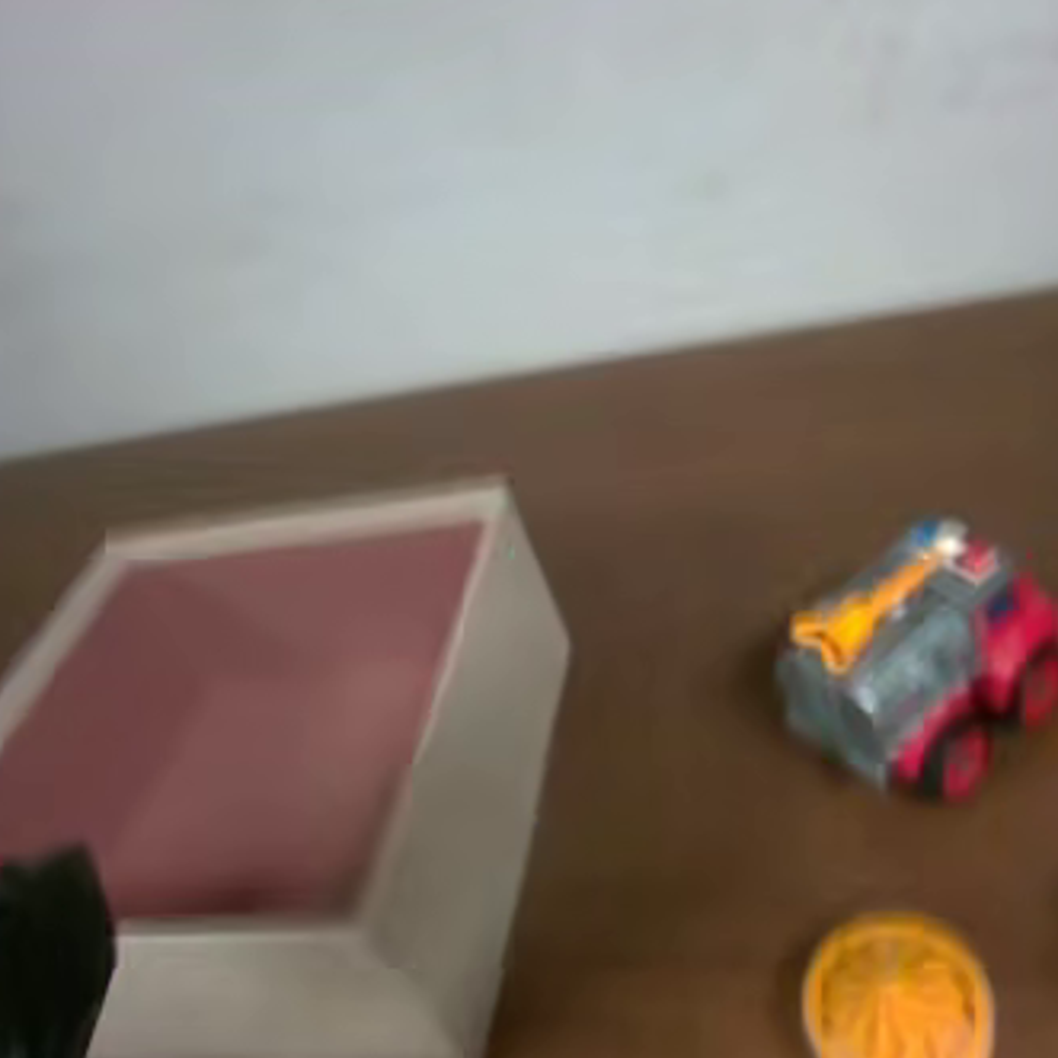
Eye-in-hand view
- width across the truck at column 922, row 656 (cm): 8.9
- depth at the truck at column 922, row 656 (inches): 12.9
